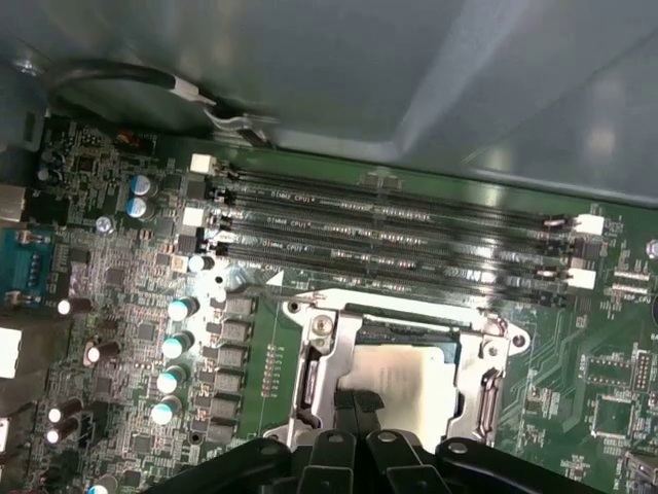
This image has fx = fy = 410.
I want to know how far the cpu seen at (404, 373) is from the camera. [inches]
Roughly 6.4 in.
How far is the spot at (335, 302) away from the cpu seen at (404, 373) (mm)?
My estimate is 39 mm.
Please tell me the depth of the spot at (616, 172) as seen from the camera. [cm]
It's 13.8 cm away.
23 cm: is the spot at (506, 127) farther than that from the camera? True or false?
false
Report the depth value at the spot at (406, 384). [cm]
The camera is 16.3 cm from the spot at (406, 384).
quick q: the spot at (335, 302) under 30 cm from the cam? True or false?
true
